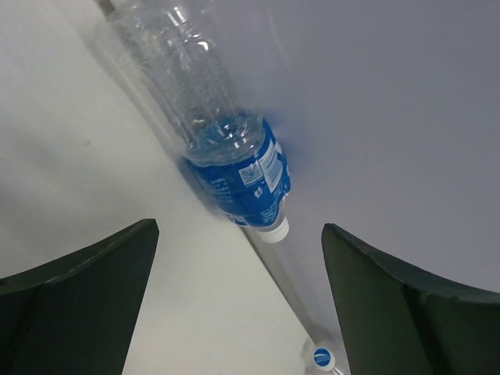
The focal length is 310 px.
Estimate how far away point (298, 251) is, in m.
0.342
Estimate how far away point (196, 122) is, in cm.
22.7
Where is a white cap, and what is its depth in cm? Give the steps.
Location: (278, 233)
Edges: (262, 239), (288, 225)
Size in pixels = √((288 − 262)² + (239 − 225)²) = 30 px
Physical size ≈ 2.7 cm
Distance = focal length × physical size / size in pixels = 310 × 2.7 / 30 = 27.9 cm
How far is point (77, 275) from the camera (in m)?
0.081
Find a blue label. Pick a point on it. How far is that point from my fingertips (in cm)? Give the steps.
Where the fingertips would meet: at (238, 226), depth ≈ 14.9 cm
Blue label: at (248, 187), depth ≈ 20.7 cm
Forward = object depth − fingertip depth = 20.7 − 14.9 = 5.8 cm
Right of the fingertips ≈ 0.5 cm
Down from the fingertips ≈ -1.9 cm
Straight-line distance = √(forward² + right² + down²) = √(5.8² + 0.5² + (-1.9)²) = 6.1 cm
